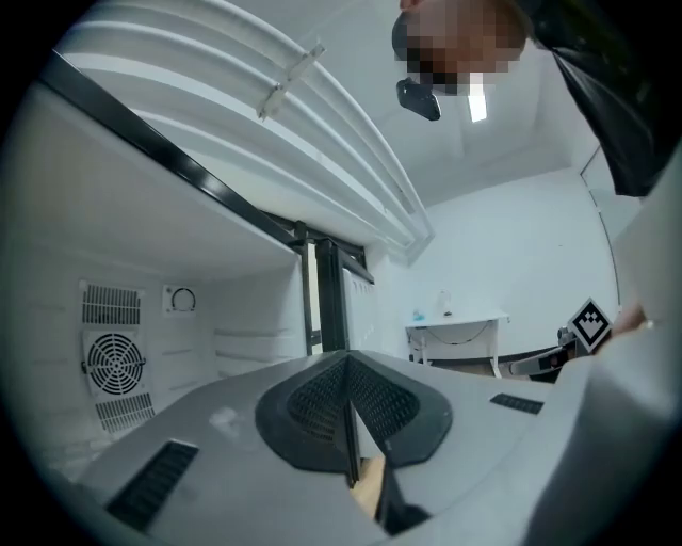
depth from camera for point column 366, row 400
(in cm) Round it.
8 centimetres
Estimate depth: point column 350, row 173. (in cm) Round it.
100 centimetres
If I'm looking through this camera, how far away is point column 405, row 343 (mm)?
1897 millimetres
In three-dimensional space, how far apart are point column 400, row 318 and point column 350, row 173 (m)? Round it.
1.64 metres
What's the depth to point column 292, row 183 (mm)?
886 millimetres
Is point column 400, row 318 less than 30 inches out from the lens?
no
